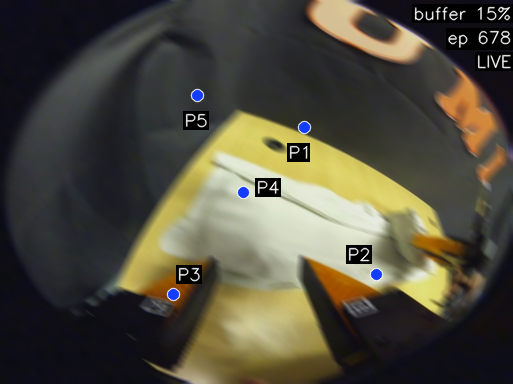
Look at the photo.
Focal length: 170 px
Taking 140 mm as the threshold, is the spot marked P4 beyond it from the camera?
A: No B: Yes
B: Yes
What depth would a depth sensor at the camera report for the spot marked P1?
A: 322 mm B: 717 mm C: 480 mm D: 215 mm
C: 480 mm
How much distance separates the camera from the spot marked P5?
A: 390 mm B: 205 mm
A: 390 mm
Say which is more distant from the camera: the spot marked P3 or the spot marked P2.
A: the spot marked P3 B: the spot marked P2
B: the spot marked P2
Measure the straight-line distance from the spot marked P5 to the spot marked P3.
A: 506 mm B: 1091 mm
A: 506 mm
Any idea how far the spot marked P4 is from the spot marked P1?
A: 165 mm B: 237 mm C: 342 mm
C: 342 mm
